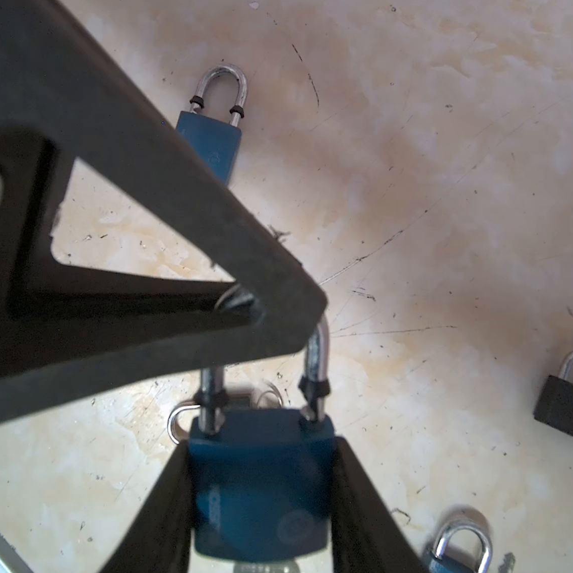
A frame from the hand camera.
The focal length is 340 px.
<question>If the arm must stay on the far side of the lock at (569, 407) from the blue padlock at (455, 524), which side of the lock should it be on, right or left?</question>
<answer>right</answer>
<question>If a detector's box slid from the lock onto the blue padlock by mistake, did it slide left or right?</question>
<answer>left</answer>
<question>If you cropped rows off the bottom of the photo one at a time, which of the blue padlock or the lock would disappear first?</question>
<answer>the blue padlock</answer>
